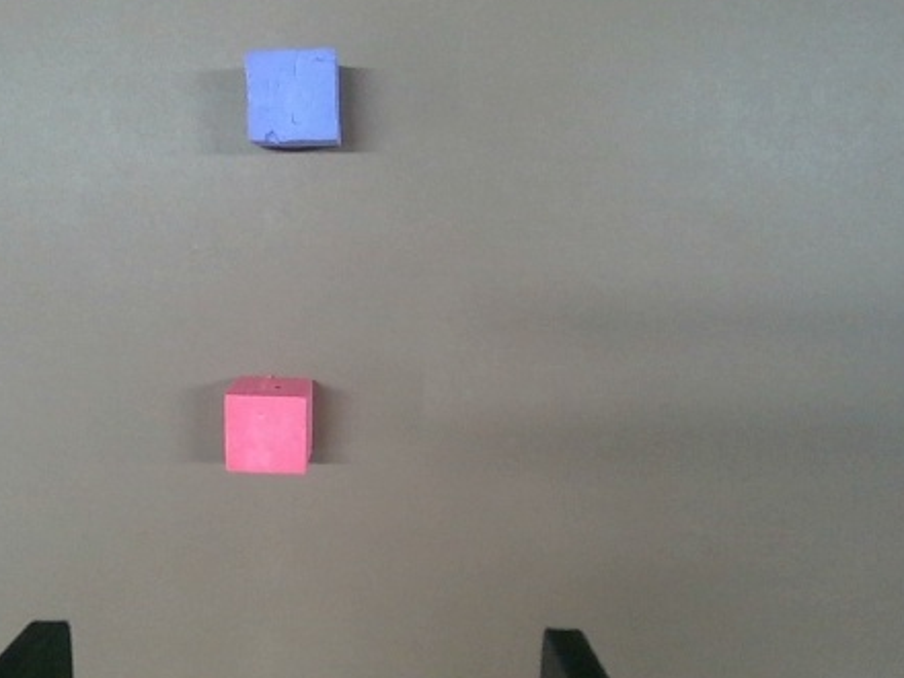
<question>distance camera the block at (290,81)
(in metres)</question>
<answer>0.533 metres.</answer>
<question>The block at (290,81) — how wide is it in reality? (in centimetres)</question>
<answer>6.1 centimetres.</answer>
